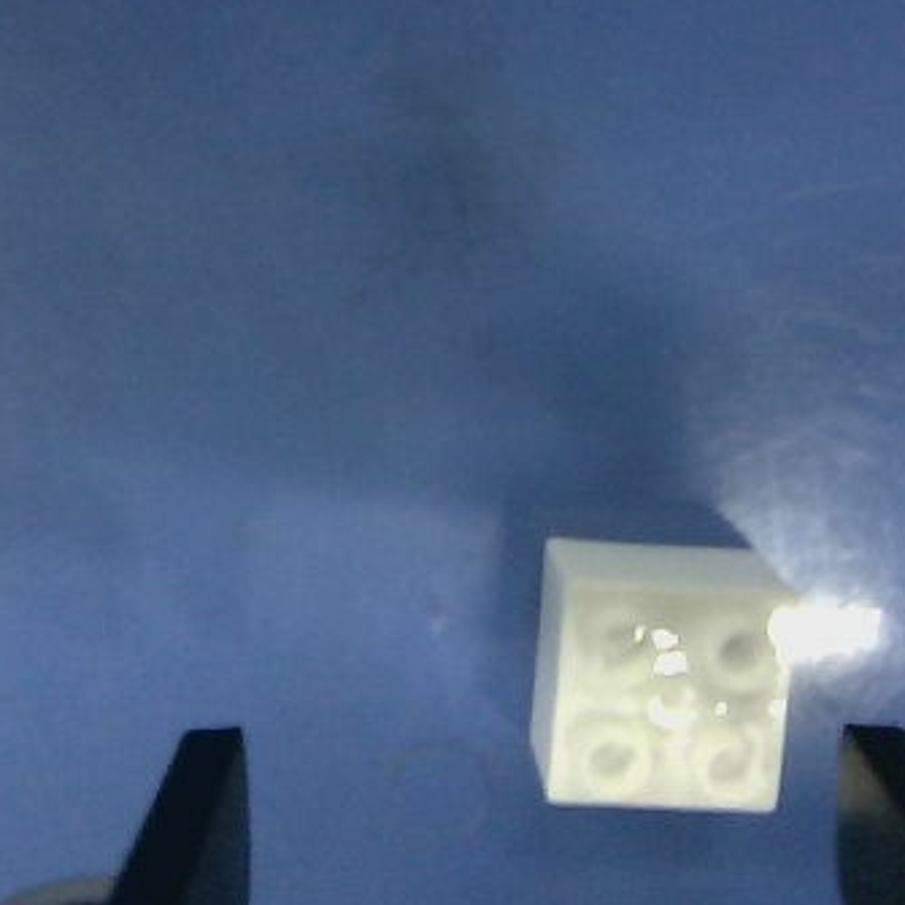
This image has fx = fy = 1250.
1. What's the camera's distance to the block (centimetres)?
I'd estimate 17.6 centimeters.
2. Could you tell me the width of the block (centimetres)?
Just about 3.6 centimeters.
